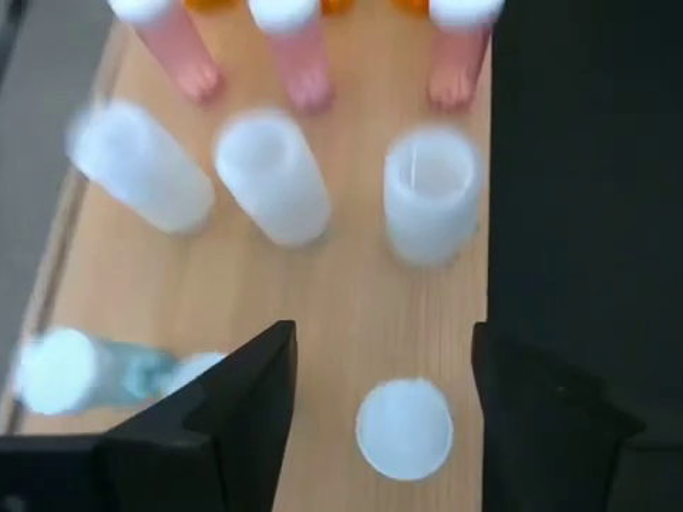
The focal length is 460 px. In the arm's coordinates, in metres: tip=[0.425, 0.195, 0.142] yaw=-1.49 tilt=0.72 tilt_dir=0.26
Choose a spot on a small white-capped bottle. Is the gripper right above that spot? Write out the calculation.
Small white-capped bottle: pixel (127, 154)
Going straight down, the gripper lands at: (400, 374)
Error right in the picture: about -0.084 m
Error up in the picture: about 0.066 m
Picture right, in the arm's axes = (cos(yaw), sin(yaw)) = (cos(-1.49), sin(-1.49)) = (0.081, -0.997)
Picture up, in the arm's axes = (-sin(yaw), cos(yaw)) = (0.997, 0.081)
Move = error right * picture right + error up * picture up = -0.084 * (0.081, -0.997) + 0.066 * (0.997, 0.081) = (0.059, 0.089) m
Goal = tip + move = (0.425, 0.195) + (0.059, 0.089) = (0.484, 0.284) m
Length of the move = sqrt(0.059^2 + 0.089^2) = 0.107 m
Lined up (within 0.02 m)? 0.107 >= 0.02, so no
